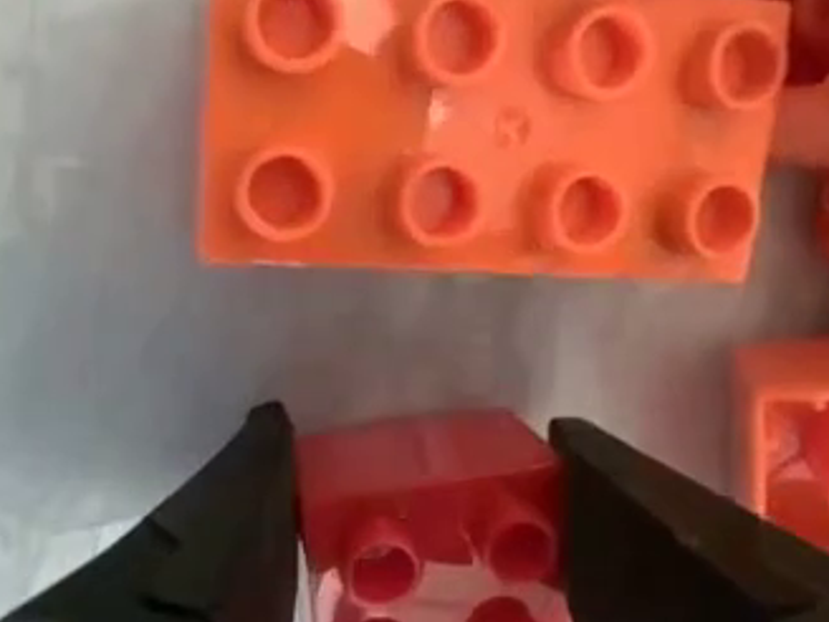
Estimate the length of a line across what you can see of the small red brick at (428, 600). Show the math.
Real span ≈ 2.8 cm
Opposite edges: (314, 610), (563, 590)
Span in pixels = sqrt((563 - 314)^2 + (610 - 590)^2) = 250 px
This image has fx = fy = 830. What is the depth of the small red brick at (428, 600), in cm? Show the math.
Depth = focal length * real span / span in pixels = 830 * 2.8 / 250 = 9.3 cm
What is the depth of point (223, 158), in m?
0.074
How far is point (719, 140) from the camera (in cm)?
8.1
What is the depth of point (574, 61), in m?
0.074
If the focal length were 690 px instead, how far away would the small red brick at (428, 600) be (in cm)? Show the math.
Depth = focal length * real span / span in pixels = 690 * 2.8 / 250 = 7.7 cm
